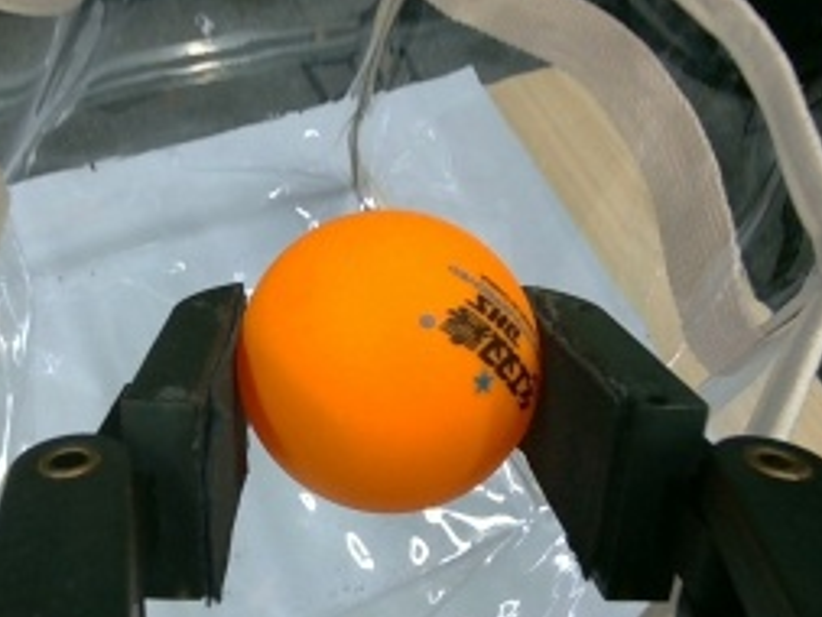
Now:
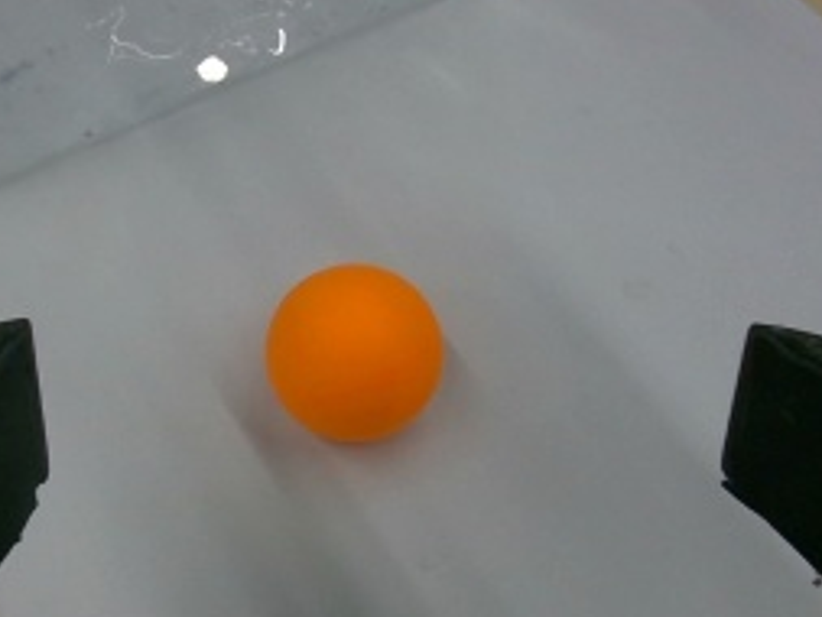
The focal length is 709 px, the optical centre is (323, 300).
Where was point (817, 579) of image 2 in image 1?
out of view
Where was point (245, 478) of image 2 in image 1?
out of view
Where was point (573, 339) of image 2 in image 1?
out of view
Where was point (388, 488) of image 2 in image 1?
out of view
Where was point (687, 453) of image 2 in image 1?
out of view
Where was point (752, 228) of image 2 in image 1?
out of view
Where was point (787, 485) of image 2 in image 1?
on the gripper
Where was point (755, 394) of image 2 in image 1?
on the gripper
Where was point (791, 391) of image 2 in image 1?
on the gripper
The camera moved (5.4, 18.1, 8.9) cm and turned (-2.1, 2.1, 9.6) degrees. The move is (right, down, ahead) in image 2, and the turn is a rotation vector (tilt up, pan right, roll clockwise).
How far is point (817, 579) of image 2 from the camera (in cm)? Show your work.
In image 1: out of view, so can't triangulate
Depth by eye ≈ 16.4 cm
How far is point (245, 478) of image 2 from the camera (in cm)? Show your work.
In image 1: out of view, so can't triangulate
Depth by eye ≈ 16.4 cm
